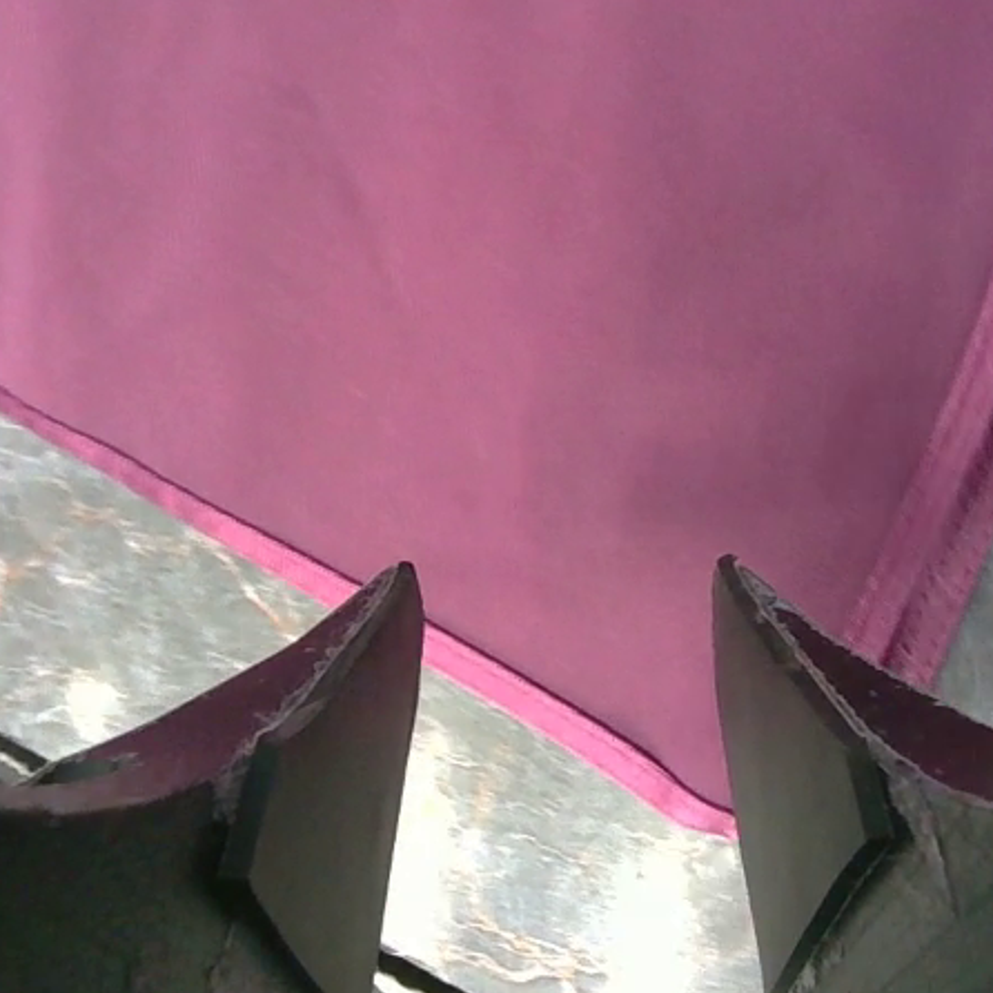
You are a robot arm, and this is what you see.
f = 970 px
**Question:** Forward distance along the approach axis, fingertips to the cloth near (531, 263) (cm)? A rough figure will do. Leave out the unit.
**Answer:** 6

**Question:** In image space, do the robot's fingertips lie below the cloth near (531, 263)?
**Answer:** yes

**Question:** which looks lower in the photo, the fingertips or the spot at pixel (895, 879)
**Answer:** the spot at pixel (895, 879)

